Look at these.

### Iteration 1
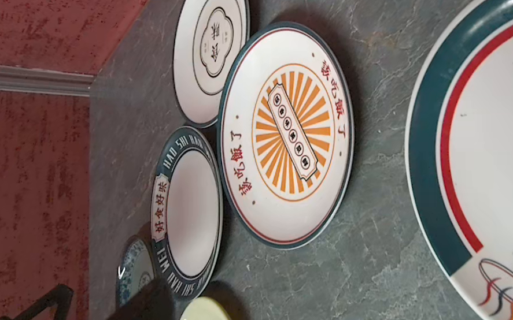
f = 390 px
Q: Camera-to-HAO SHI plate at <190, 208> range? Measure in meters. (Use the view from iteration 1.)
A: Estimated at 0.52 m.

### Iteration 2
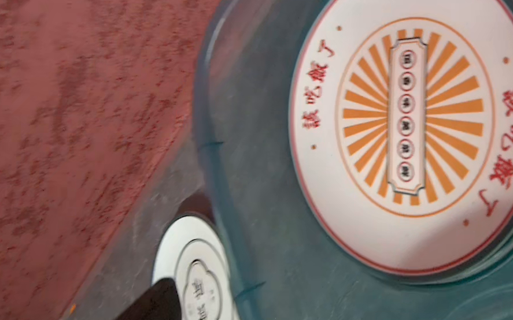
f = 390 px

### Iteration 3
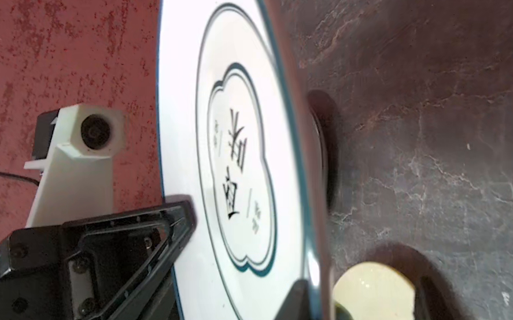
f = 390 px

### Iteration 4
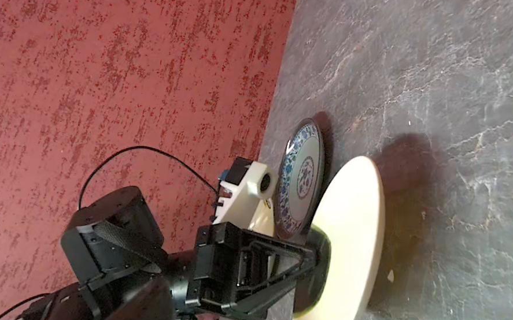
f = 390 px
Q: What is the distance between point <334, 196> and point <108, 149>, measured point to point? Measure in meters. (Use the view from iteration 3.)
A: It comes to 0.19 m.
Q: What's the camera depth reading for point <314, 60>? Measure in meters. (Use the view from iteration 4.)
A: I'd estimate 0.63 m.

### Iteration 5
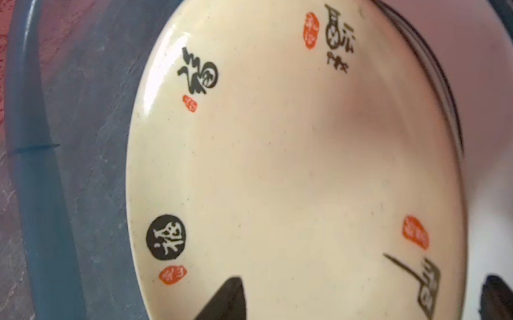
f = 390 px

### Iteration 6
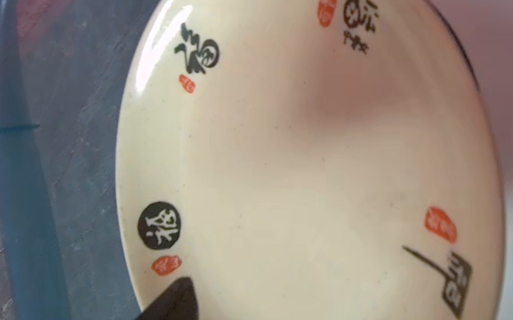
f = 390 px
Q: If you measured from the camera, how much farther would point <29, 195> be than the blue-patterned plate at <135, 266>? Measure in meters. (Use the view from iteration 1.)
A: 0.25 m farther.
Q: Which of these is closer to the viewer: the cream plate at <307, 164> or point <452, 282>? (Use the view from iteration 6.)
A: point <452, 282>
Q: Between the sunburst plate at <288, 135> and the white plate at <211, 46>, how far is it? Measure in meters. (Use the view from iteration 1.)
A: It's about 0.19 m.
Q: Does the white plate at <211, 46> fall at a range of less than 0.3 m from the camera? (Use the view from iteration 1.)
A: no
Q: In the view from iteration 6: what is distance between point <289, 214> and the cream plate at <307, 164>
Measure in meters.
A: Best guess: 0.02 m.
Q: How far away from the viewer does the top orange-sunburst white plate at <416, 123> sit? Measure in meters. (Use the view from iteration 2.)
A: Looks like 0.22 m.
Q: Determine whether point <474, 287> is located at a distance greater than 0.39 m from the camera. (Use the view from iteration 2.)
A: no
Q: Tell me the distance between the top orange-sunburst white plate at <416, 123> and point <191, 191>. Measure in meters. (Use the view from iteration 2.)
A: Just about 0.33 m.
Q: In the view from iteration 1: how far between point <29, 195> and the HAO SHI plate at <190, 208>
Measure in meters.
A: About 0.52 m, straight-line.
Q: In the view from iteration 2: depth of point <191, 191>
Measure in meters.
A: Depth: 0.50 m.
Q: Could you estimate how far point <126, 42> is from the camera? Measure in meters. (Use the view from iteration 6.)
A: 0.29 m from the camera.
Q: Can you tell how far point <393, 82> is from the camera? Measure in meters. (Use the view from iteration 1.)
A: 0.26 m, roughly.
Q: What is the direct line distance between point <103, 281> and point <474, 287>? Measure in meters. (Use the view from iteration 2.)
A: About 0.60 m.
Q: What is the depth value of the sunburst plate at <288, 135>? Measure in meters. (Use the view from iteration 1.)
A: Roughly 0.35 m.
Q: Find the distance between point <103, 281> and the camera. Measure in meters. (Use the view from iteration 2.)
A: It's about 0.71 m away.
